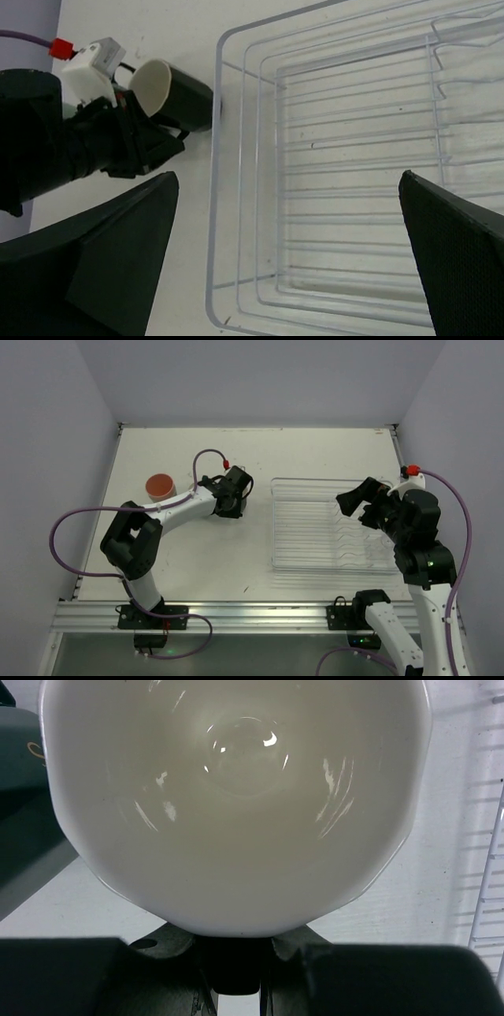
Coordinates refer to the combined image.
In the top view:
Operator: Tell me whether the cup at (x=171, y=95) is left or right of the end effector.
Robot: left
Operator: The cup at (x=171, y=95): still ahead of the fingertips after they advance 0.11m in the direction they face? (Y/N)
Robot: Y
